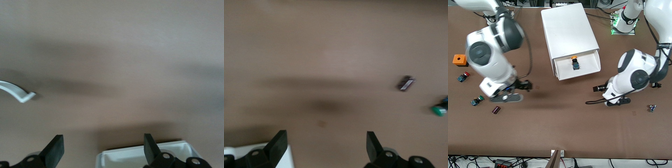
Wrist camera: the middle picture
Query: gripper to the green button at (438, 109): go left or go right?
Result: It's right for the green button at (438, 109).
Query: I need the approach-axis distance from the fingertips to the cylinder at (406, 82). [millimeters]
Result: 274 mm or so.
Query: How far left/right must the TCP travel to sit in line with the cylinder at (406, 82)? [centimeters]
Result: About 23.7 cm to the right, I think.
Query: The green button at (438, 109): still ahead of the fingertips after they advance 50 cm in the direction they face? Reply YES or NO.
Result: NO
